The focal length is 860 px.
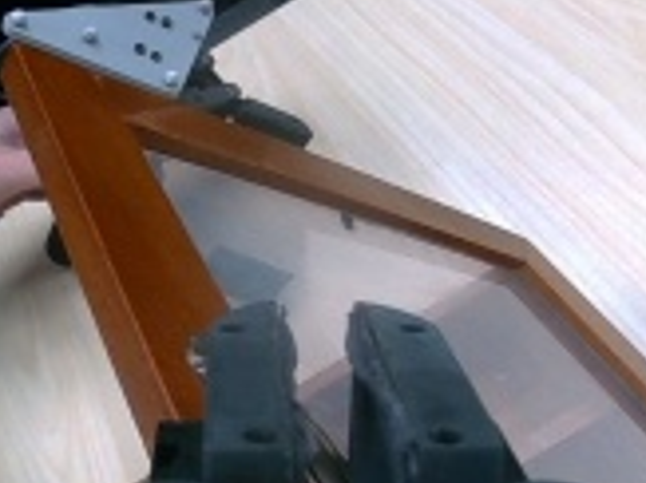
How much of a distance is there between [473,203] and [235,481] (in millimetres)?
344

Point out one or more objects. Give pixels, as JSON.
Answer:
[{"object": "glazed lid", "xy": [85, 188]}]

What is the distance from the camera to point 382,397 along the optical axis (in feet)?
0.297

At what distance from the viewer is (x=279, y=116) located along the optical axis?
45.2 centimetres

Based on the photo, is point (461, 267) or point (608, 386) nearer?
point (608, 386)

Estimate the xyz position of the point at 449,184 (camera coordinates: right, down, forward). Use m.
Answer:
(0.060, -0.027, 0.427)

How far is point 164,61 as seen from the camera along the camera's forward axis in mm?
355

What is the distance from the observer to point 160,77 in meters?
0.350

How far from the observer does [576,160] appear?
412mm

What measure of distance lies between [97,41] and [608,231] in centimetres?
22.6

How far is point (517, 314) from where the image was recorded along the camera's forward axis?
314 millimetres

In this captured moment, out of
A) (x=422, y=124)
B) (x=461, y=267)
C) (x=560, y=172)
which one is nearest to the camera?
(x=461, y=267)

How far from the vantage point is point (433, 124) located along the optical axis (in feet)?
1.501

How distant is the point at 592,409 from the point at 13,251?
0.354 meters

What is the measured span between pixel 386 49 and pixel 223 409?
0.442 metres

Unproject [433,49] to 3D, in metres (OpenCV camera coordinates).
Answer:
(0.060, -0.105, 0.495)

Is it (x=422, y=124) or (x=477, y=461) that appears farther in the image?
(x=422, y=124)

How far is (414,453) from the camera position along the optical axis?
0.263 ft
